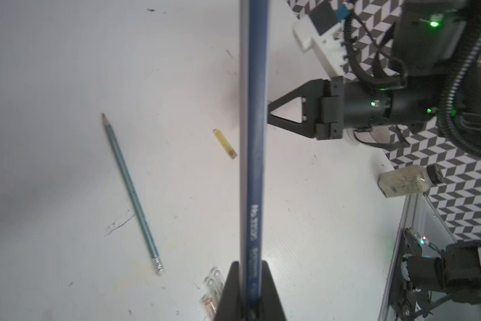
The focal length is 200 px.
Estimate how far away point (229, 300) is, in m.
0.069
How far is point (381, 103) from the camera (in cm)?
22.3
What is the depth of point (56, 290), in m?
0.178
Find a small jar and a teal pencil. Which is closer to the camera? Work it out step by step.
Small jar: pixel (411, 179), depth ≈ 45.1 cm
Teal pencil: pixel (110, 133), depth ≈ 23.7 cm
Compare the depths: 23.7 < 45.1
Closer: teal pencil
